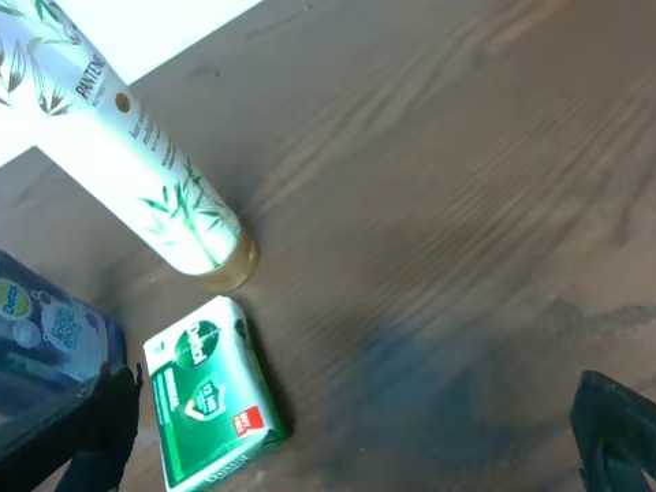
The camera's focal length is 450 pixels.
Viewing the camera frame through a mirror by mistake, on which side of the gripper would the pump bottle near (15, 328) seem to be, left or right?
right
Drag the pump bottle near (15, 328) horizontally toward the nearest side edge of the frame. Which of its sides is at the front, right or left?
left
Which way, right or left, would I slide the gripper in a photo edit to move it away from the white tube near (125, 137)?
right
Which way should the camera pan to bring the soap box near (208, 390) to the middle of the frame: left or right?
left
